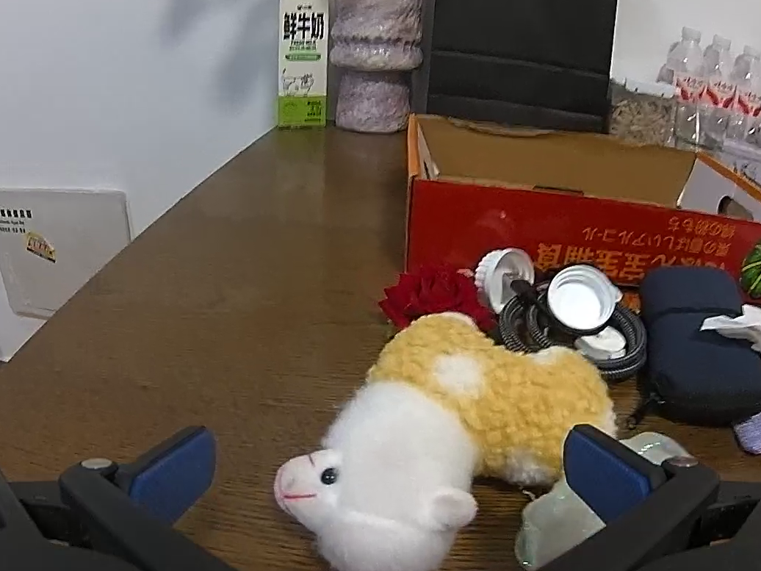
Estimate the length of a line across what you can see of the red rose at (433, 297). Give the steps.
Physical span ≈ 5.2 cm
Endpoints: (385, 297), (477, 298)
Span in pixels = √((477 - 385)² + (298 - 297)²) = 92 px
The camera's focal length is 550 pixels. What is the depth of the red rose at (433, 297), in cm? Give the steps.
Depth = focal length × physical span / span in pixels = 550 × 5.2 / 92 = 31.1 cm
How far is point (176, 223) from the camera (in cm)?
45.2
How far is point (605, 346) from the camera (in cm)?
29.7
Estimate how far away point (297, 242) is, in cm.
42.5
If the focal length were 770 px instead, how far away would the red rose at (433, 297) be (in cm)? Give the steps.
Depth = focal length × physical span / span in pixels = 770 × 5.2 / 92 = 43.5 cm
